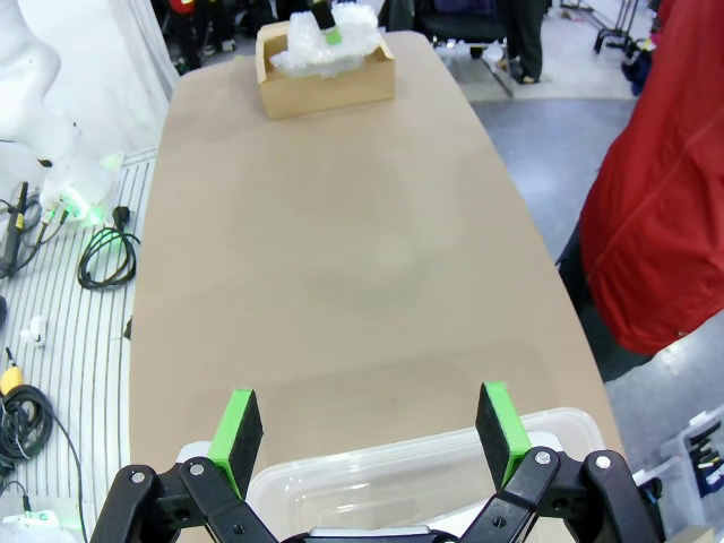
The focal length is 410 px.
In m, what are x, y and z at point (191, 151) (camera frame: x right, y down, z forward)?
(-0.317, -0.236, 0.694)

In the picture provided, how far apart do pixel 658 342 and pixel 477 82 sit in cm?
213.0

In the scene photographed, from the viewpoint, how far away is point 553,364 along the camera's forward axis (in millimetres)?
461

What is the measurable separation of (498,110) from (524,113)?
0.155 meters

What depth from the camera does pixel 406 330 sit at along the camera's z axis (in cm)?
49.7

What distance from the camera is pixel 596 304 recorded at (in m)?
0.635

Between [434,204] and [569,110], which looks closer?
[434,204]

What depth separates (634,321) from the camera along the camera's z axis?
1.845ft

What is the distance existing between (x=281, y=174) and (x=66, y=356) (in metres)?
0.543

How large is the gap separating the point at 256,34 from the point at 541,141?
7.008 feet

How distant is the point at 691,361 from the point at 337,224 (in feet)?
5.311

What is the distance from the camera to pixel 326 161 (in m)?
0.650

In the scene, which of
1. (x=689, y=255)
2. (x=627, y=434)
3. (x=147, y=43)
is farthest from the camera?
(x=147, y=43)

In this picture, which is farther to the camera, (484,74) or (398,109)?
(484,74)

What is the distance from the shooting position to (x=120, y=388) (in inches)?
23.85

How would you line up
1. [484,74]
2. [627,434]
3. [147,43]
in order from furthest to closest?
1. [484,74]
2. [147,43]
3. [627,434]

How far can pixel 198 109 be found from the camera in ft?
2.503

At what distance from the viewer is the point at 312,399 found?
18.08 inches

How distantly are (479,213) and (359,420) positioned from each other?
33.5cm

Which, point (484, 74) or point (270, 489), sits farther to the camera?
point (484, 74)

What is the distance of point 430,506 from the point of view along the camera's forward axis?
39.4cm

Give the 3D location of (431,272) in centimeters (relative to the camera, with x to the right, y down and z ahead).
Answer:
(8.9, -0.9, 53.5)

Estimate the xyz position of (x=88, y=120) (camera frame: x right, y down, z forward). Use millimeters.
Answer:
(-1377, -794, 1640)
